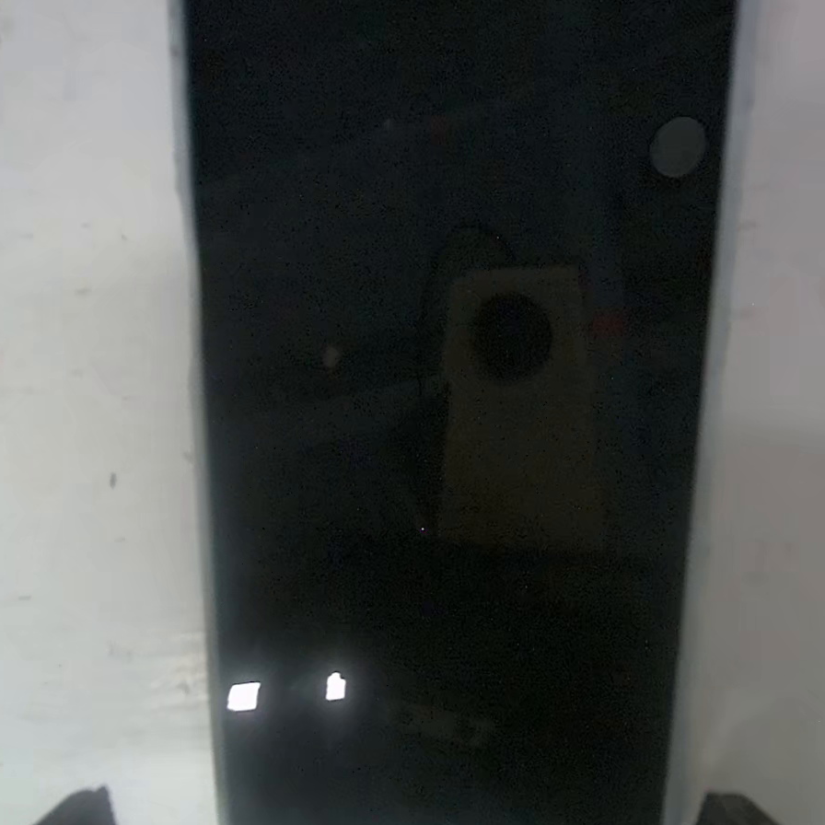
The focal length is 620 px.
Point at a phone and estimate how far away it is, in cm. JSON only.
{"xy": [457, 94], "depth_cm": 8.6}
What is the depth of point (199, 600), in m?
0.11
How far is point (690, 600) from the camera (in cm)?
9.6
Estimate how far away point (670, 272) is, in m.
0.09
